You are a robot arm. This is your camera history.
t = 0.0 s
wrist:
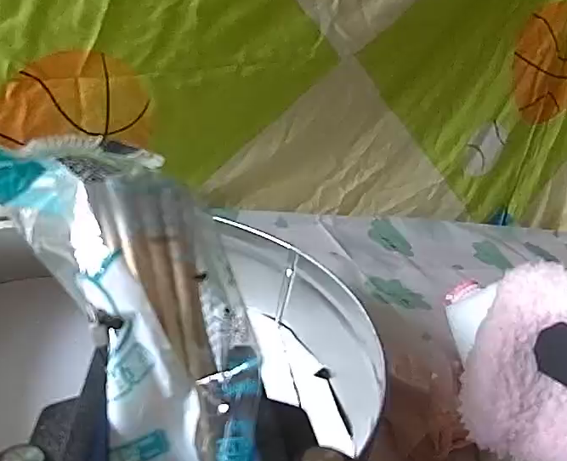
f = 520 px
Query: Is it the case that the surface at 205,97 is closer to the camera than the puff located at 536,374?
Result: No.
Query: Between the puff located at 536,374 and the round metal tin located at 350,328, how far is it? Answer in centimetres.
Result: ~11.5 cm
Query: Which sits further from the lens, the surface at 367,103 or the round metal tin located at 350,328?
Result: The surface at 367,103, I'd say.
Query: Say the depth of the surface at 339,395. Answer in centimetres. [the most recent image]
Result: 27.1 cm, roughly.
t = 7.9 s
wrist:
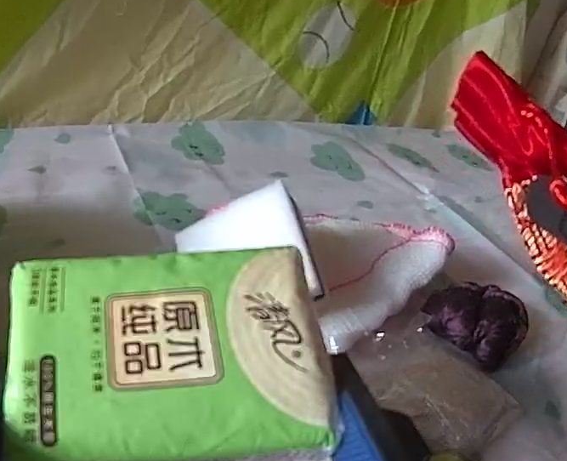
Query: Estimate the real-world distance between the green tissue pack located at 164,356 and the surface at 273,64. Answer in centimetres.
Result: They're about 43.2 cm apart.
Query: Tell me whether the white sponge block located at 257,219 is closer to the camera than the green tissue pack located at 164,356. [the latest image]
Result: No.
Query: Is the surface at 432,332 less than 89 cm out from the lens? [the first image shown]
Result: Yes.
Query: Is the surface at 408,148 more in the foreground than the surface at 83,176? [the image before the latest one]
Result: No.
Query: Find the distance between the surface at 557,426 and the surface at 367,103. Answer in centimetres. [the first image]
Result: I get 41.7 cm.
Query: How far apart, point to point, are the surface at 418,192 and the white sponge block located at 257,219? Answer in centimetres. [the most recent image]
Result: Around 25.2 cm.
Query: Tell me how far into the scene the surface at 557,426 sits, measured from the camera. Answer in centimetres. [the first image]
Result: Roughly 15.1 cm.
